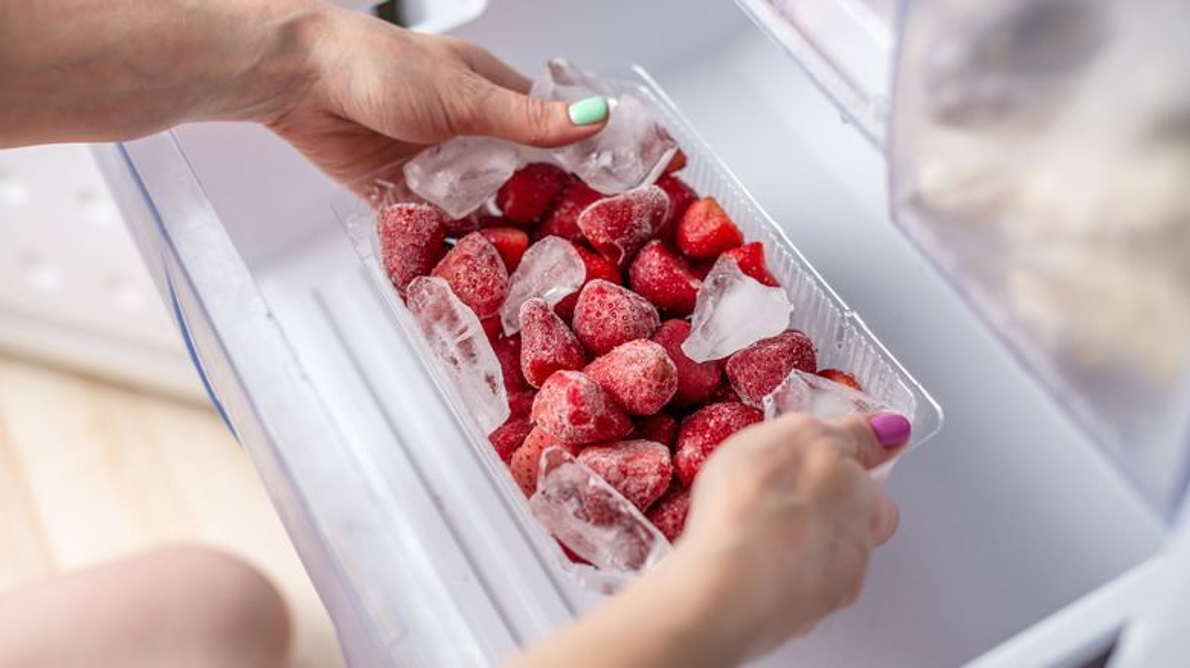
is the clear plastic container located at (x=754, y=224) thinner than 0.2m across Yes.
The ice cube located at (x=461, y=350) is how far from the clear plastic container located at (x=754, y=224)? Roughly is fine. roughly 0.12m
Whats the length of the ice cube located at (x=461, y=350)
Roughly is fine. Somewhere around 0.06m.
